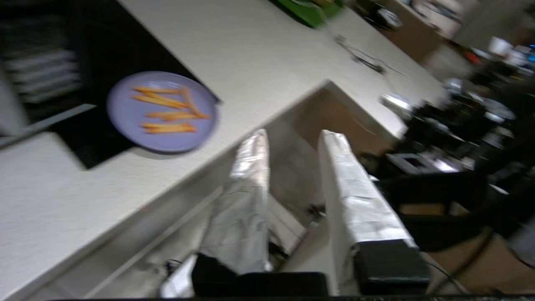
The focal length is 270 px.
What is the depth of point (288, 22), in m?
0.949
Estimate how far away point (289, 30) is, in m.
0.921
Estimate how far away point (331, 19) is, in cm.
106.0
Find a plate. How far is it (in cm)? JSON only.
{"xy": [128, 110], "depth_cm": 52.0}
